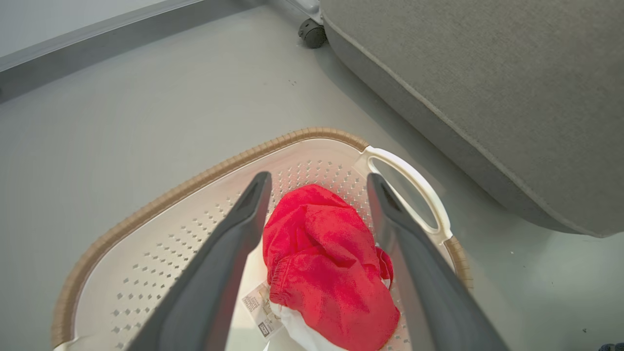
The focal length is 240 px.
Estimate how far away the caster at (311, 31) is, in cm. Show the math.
Real size ≈ 6.2 cm
Edge pixels: (305, 20), (319, 46)
Size in the image = √((319 − 305)² + (46 − 20)²) = 30 px
Distance = focal length × real size / size in the image = 240 × 6.2 / 30 = 49.6 cm
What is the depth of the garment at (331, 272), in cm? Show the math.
Real size ≈ 11.7 cm
Edge pixels: (302, 316), (365, 225)
Size in the image = √((365 − 302)² + (316 − 225)²) = 111 px
Distance = focal length × real size / size in the image = 240 × 11.7 / 111 = 25.3 cm
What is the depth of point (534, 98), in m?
0.242
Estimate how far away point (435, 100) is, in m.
0.334
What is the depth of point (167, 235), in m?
0.230
